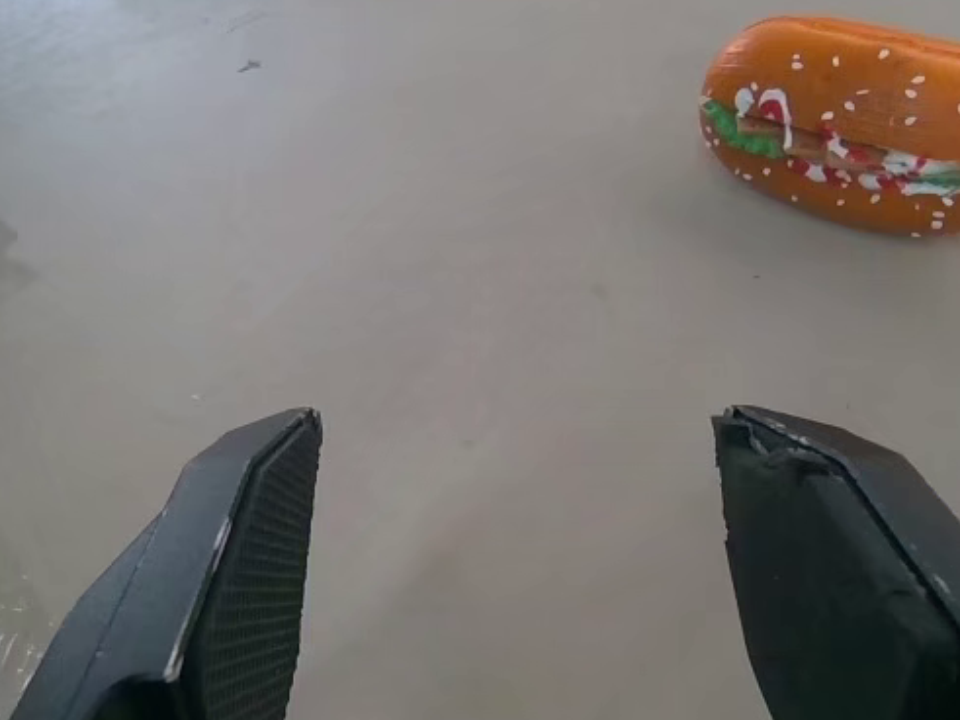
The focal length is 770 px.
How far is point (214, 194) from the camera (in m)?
0.256
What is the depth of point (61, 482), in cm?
19.0
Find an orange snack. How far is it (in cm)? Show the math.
Pixel: (882, 130)
Edges: (847, 224), (890, 29)
Span in the image = sqrt((890 - 847)^2 + (224 - 29)^2) = 200 px
Real span ≈ 4.5 cm
Depth = focal length * real span / span in the image = 770 * 4.5 / 200 = 17.3 cm
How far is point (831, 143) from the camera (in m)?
0.181
